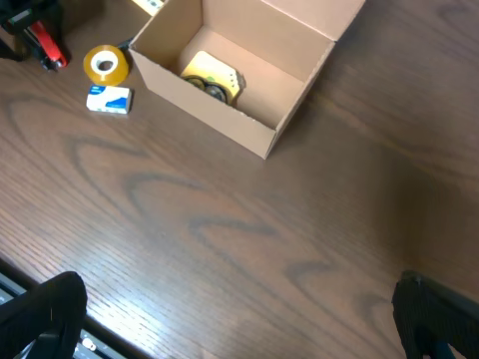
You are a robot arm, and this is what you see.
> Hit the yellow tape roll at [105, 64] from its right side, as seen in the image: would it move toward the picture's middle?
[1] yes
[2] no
[2] no
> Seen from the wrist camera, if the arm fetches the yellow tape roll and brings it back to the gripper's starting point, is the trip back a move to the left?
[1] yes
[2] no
[2] no
